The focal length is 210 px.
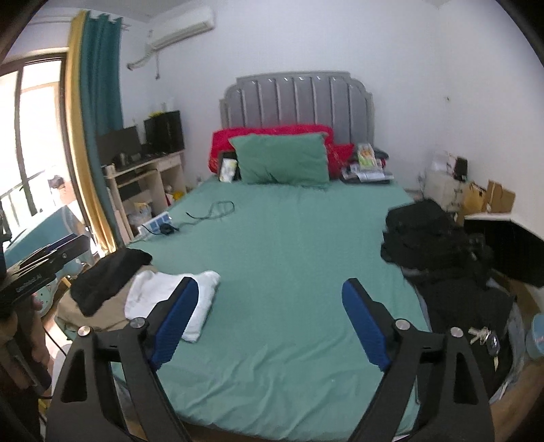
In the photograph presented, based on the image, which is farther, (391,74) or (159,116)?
(159,116)

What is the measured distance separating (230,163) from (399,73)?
178.0 centimetres

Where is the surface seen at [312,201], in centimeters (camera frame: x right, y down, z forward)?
(21.4, -12.4, 108.5)

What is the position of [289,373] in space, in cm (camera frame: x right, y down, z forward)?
(3.7, 29.9, 34.5)

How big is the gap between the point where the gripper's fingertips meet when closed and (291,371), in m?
0.34

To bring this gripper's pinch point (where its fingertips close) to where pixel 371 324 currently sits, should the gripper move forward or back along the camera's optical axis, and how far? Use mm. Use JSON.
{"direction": "back", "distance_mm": 55}

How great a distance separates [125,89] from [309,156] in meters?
2.13

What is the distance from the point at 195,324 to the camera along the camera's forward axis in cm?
44.2

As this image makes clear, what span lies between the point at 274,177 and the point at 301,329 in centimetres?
105.0

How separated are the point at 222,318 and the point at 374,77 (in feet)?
6.86

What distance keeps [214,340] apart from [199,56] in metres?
2.31

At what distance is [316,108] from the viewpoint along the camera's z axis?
1.61 meters

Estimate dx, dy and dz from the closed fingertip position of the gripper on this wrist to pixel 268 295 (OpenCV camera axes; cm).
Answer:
(-0.9, 15.5, 42.0)

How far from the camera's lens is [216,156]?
1.55m

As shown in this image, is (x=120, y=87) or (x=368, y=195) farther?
(x=120, y=87)

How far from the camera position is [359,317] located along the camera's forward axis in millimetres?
86

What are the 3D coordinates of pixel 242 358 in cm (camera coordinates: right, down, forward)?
(-6.1, 28.7, 38.4)

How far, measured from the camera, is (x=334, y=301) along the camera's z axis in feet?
1.66

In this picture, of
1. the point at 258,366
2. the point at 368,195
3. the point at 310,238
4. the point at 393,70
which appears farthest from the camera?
the point at 393,70

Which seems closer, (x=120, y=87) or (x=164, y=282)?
(x=164, y=282)

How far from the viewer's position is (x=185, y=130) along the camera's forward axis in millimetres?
1924

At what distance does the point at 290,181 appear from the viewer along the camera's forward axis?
4.307 ft

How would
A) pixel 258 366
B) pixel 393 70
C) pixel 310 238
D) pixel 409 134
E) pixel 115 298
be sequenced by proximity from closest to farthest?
pixel 258 366, pixel 115 298, pixel 310 238, pixel 393 70, pixel 409 134

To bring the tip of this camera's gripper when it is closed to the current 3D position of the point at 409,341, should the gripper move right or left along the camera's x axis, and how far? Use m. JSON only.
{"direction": "right", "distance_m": 0.052}

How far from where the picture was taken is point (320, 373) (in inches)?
13.23

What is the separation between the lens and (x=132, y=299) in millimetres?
472

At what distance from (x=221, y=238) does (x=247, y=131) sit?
1.06 m
